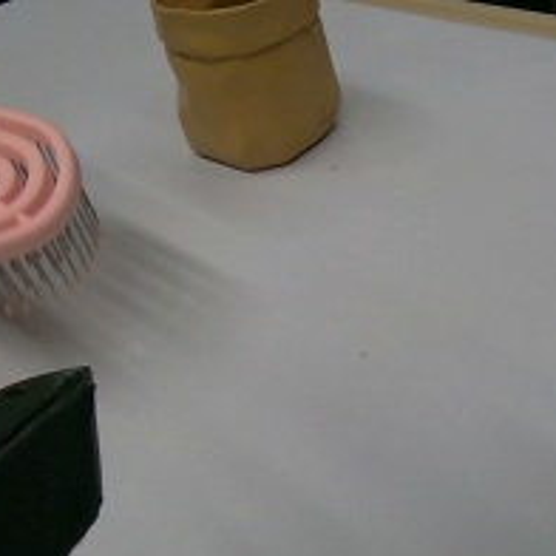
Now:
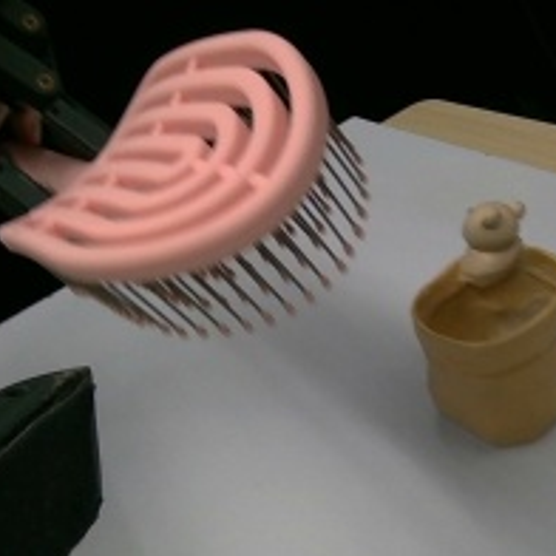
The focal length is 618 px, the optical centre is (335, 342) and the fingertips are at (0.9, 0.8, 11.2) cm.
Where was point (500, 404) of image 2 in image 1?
[248, 105]
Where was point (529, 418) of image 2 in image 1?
[279, 128]
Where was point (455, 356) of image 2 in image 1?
[195, 36]
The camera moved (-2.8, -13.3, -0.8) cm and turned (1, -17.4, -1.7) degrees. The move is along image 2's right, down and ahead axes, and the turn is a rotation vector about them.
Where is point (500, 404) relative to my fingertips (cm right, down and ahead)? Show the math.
Same point in image 1: (248, 105)
Lens distortion: small
Corrected for the turn = (248, 105) rotated by (-1, 17.4, 1.7) degrees = (444, 116)
Parallax in y = 116 - 404 = -288 px
Pixels from centre = 116 - 342 = -226 px
Depth = (focal length * move down - pixels from centre * move ahead) / parallax = (618 * (-13.3) - (-226) * (-0.8)) / (-288) = (-8219.4 - 180.8) / (-288) = -8400.2 / (-288) = 29.2 cm
Right of the camera = (x - centre x) * depth / focal length = (500 - 335) * 29.2 / 618 = 7.8 cm
Down from the camera = (y - centre y) * depth / focal length = (404 - 342) * 29.2 / 618 = 2.9 cm
Offset = (right, down, depth) - fingertips = (7.8, 2.9, 29.2) - (0.9, 0.8, 11.2) = (6.9, 2.1, 18.0) cm
Between the fingers? no
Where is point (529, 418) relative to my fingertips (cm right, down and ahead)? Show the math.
Same point in image 1: (279, 128)
Lens distortion: small
Corrected for the turn = (279, 128) rotated by (-1, 17.4, 1.7) degrees = (475, 137)
Parallax in y = 137 - 418 = -281 px
Pixels from centre = 137 - 342 = -205 px
Depth = (focal length * move down - pixels from centre * move ahead) / parallax = (618 * (-13.3) - (-205) * (-0.8)) / (-281) = (-8219.4 - 164) / (-281) = -8383.4 / (-281) = 29.8 cm
Right of the camera = (x - centre x) * depth / focal length = (529 - 335) * 29.8 / 618 = 9.4 cm
Down from the camera = (y - centre y) * depth / focal length = (418 - 342) * 29.8 / 618 = 3.7 cm
Offset = (right, down, depth) - fingertips = (9.4, 3.7, 29.8) - (0.9, 0.8, 11.2) = (8.5, 2.9, 18.6) cm
Between the fingers? no
